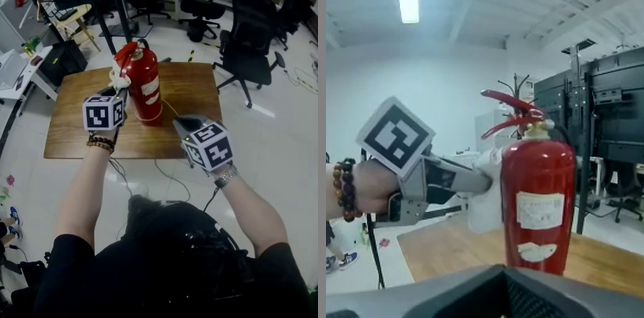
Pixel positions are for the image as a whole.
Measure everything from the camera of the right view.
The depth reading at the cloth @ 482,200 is 0.273 metres.
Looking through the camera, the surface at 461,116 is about 2.550 metres away.
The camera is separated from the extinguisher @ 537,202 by 0.227 metres.
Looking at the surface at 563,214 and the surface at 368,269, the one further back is the surface at 368,269.
